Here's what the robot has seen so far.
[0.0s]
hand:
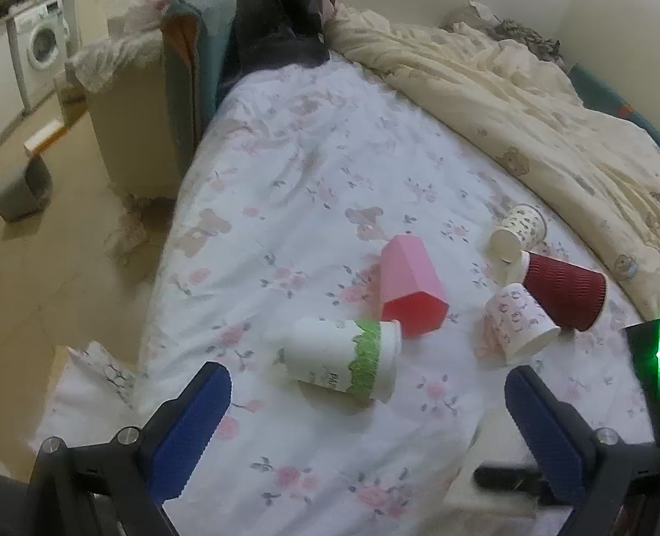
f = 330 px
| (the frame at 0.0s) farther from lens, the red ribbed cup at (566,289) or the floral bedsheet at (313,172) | floral bedsheet |
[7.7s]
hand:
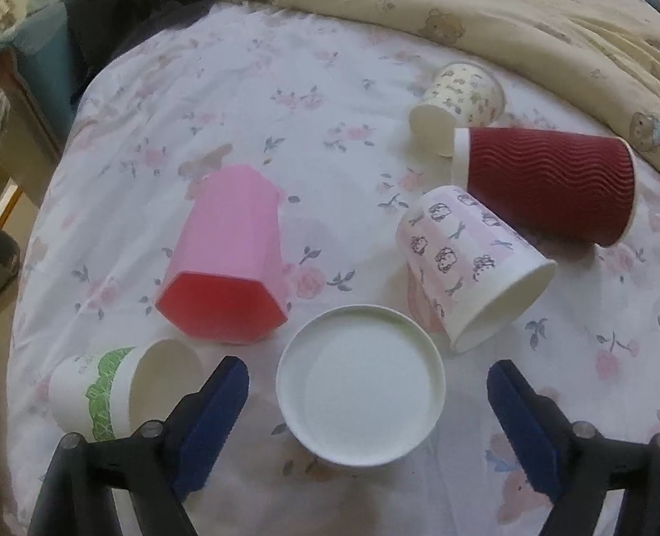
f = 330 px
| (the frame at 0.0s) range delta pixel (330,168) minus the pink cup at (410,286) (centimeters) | 16.7 |
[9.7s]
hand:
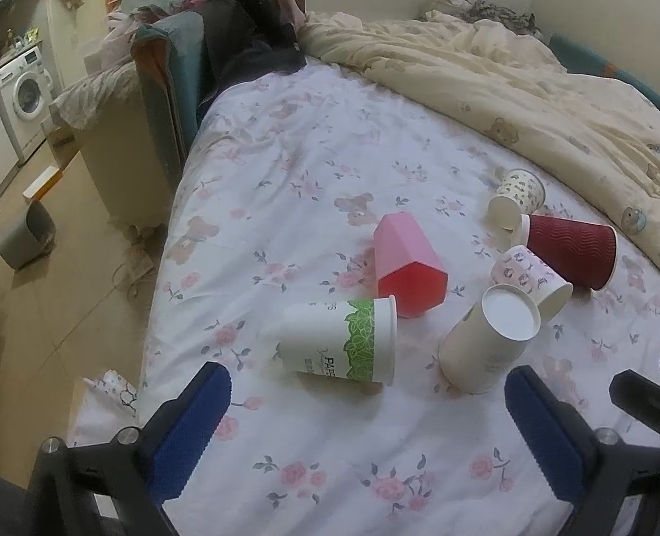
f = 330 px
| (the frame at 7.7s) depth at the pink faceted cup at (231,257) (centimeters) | 14.3 |
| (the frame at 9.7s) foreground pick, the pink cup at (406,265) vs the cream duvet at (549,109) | pink cup |
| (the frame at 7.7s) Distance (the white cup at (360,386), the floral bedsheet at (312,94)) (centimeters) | 30.3 |
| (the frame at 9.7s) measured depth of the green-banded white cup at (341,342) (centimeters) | 22.0 |
